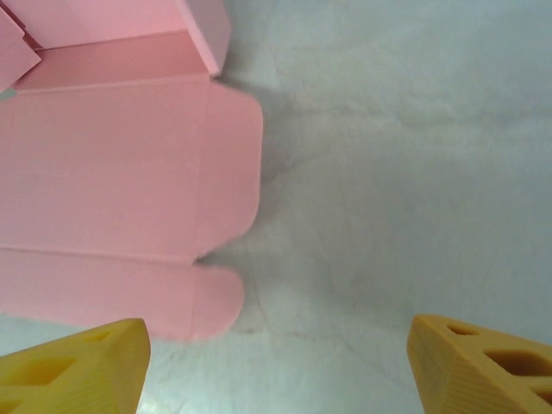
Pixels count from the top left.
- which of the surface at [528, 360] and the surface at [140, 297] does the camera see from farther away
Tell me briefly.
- The surface at [140, 297] sits farther back.
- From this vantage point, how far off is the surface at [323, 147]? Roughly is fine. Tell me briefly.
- Approximately 19cm.
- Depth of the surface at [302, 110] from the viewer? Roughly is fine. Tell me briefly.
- Its depth is about 19cm.
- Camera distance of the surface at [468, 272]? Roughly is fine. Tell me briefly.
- 16cm, roughly.
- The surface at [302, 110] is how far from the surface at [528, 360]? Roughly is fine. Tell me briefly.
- The distance is about 16cm.
